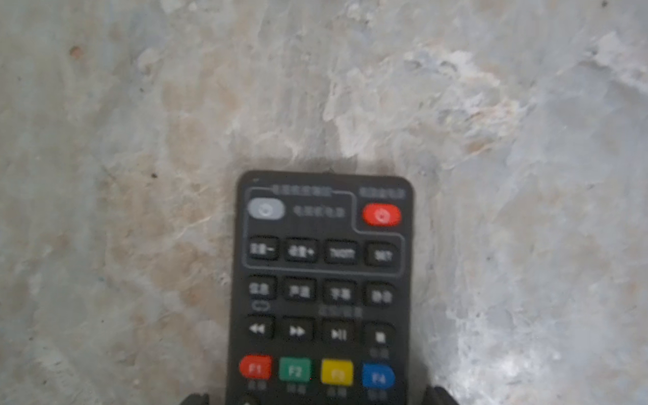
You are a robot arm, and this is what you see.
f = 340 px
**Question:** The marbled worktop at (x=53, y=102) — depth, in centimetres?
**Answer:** About 9.8 cm.

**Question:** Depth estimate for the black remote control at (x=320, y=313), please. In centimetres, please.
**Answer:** Somewhere near 8.3 cm.

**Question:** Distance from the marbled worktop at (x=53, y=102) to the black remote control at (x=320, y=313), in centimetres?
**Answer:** I get 9.5 cm.

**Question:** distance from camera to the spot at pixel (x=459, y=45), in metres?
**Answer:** 0.095 m.

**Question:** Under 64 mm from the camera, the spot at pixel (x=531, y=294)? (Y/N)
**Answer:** N

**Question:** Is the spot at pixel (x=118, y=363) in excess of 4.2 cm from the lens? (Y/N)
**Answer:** Y

